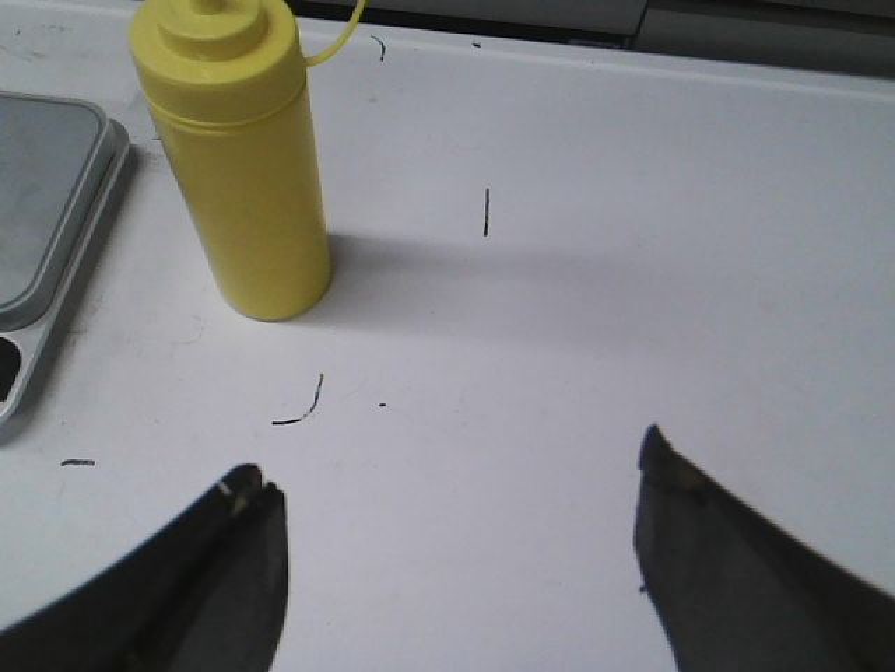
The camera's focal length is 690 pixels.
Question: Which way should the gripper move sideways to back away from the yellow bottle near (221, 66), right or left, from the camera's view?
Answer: right

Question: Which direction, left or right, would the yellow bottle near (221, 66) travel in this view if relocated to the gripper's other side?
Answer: right

